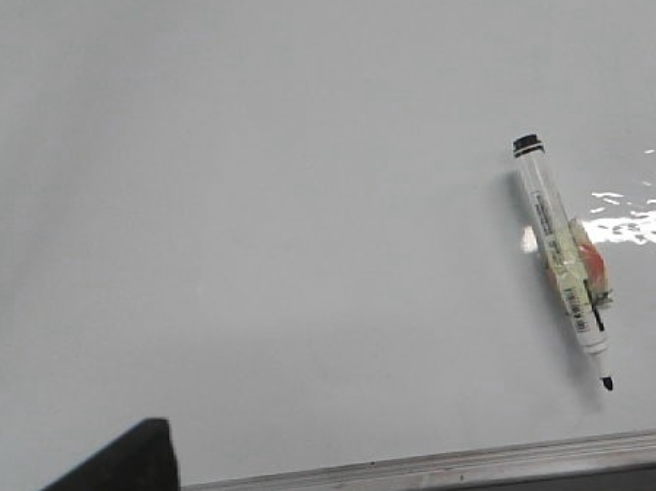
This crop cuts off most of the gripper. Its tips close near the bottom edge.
How far is it from the fingertips to the marker? In centimeters, please. Format: JSON -> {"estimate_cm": 25.8}
